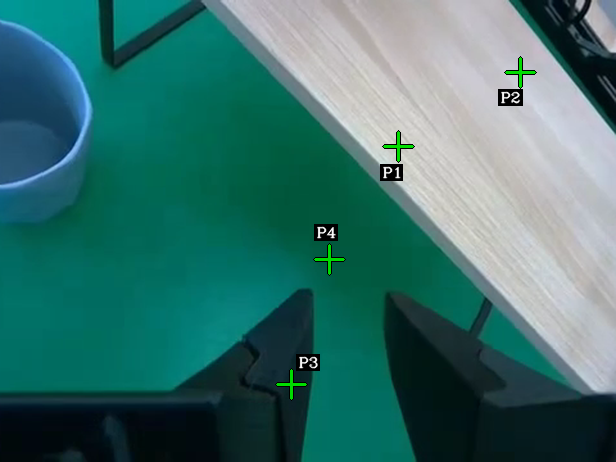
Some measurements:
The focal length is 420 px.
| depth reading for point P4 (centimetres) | 36 |
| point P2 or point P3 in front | point P3 |
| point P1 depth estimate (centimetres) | 23 |
